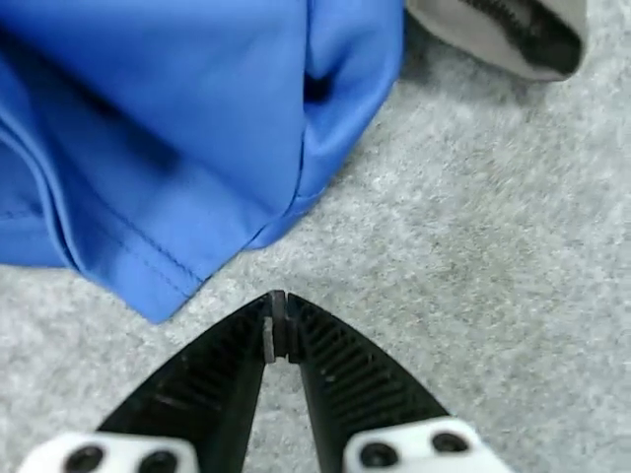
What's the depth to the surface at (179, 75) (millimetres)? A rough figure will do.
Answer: 87 millimetres.
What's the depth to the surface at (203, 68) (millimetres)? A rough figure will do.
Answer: 86 millimetres.
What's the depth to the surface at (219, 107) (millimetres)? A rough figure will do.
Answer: 94 millimetres.
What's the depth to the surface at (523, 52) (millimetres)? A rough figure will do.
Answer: 128 millimetres.
